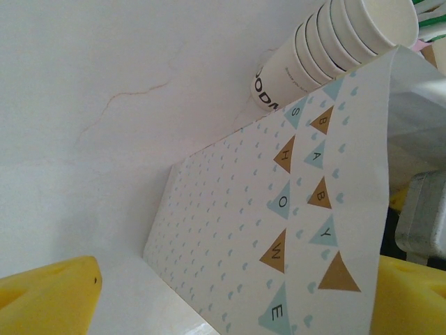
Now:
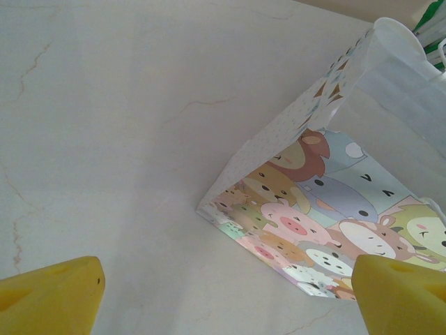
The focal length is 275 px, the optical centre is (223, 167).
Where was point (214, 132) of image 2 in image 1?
[154, 132]
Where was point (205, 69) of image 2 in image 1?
[128, 41]
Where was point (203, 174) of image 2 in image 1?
[147, 192]
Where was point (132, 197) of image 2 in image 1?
[52, 249]
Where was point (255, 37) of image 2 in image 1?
out of view
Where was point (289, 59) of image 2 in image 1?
[239, 12]
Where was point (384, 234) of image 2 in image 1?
out of view
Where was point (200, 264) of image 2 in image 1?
[159, 305]
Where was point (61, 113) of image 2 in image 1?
out of view
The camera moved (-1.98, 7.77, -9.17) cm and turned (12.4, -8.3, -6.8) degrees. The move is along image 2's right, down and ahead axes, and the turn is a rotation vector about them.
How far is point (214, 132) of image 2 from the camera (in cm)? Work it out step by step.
Match in image 1: (154, 132)
Lens distortion: small
Without the rotation = (154, 132) rotated by (-12.4, 8.3, 6.8) degrees = (196, 186)
Shift in y = 186 − 132 = 54 px
Pixels from centre = 186 − 167 = 19 px
Depth = (focal length × move down − pixels from centre × move ahead) ÷ shift = (275 × 7.77 − 19 × (-9.17)) ÷ 54 = (2136.75 − (-174.23)) ÷ 54 = 2310.98 ÷ 54 = 42.8 cm
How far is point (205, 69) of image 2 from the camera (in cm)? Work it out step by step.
Match in image 1: (128, 41)
Lens distortion: small
Without the rotation = (128, 41) rotated by (-12.4, 8.3, 6.8) degrees = (186, 103)
Shift in y = 103 − 69 = 34 px
Pixels from centre = 103 − 167 = -64 px
Depth = (focal length × move down − pixels from centre × move ahead) ÷ shift = (275 × 7.77 − (-64) × (-9.17)) ÷ 34 = (2136.75 − 586.88) ÷ 34 = 1549.87 ÷ 34 = 45.6 cm
